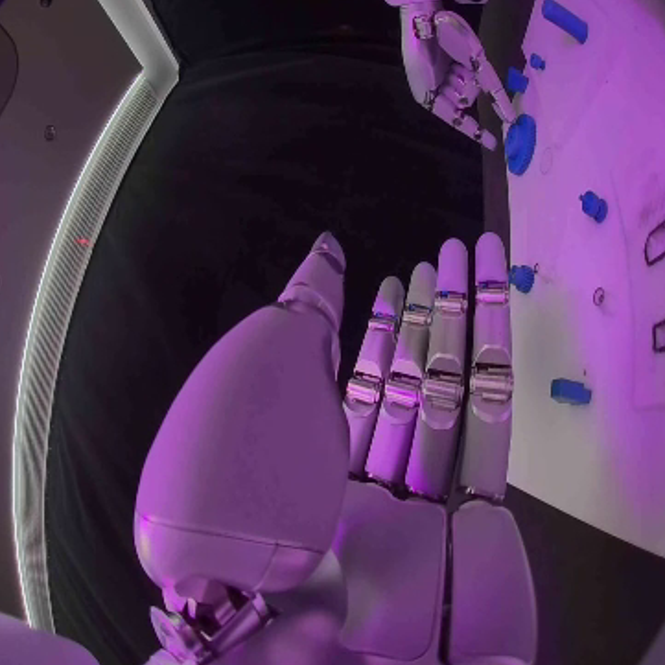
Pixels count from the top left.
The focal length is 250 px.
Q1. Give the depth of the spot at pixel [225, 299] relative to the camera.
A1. ~659 millimeters.

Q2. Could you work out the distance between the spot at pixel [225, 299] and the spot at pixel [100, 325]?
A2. ~598 millimeters.

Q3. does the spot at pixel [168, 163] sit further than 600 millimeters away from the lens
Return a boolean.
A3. True

